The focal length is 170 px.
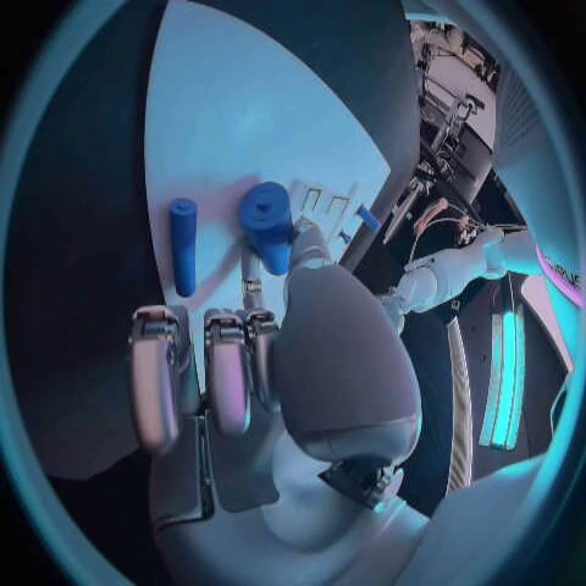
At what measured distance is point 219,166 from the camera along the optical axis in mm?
76

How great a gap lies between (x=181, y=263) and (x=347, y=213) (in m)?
0.231

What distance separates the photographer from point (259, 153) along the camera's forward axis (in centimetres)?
8.8

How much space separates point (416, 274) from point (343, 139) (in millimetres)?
361

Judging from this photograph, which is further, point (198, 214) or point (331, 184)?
point (331, 184)

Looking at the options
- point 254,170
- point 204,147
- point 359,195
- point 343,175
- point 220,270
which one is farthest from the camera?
point 359,195

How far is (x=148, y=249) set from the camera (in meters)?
0.075

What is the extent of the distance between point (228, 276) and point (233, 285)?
0.042ft

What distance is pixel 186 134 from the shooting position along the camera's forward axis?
0.178 feet

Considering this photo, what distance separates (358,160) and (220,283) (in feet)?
0.634

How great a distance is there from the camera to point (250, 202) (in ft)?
0.328

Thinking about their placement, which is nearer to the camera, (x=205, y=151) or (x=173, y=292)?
(x=205, y=151)

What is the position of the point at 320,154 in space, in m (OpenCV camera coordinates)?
(0.027, -0.096, 0.124)

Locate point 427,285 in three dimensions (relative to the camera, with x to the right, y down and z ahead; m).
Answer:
(0.348, -0.014, 0.328)

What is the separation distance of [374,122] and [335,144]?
79 mm

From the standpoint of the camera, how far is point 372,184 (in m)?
0.249

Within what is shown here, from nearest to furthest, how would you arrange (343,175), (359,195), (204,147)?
(204,147) → (343,175) → (359,195)

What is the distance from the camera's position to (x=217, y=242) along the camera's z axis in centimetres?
10.8

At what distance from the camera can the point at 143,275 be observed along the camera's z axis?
0.080 meters

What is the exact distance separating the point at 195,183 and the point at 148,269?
0.052 m

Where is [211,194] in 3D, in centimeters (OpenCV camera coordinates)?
(-4.5, -4.6, 8.4)

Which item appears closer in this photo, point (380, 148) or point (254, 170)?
point (254, 170)

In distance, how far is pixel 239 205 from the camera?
102 mm
